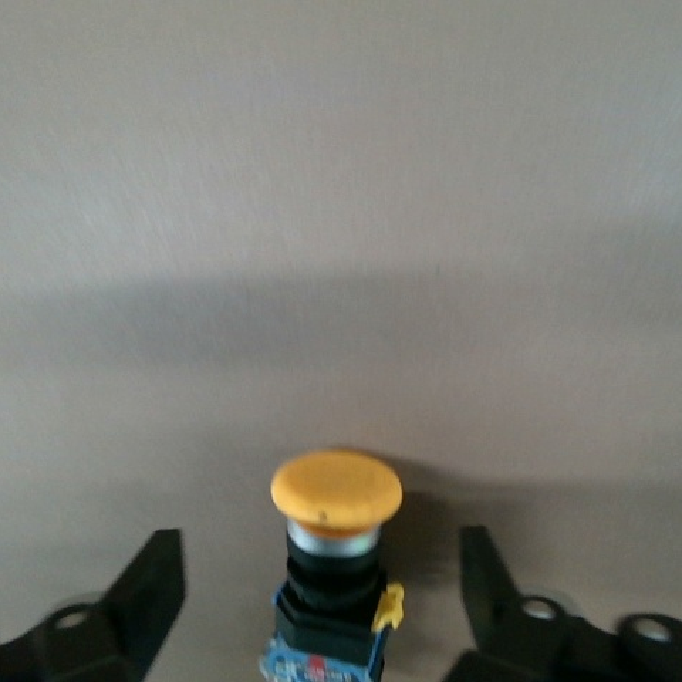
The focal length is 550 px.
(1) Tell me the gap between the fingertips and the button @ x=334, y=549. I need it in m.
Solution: 0.016m
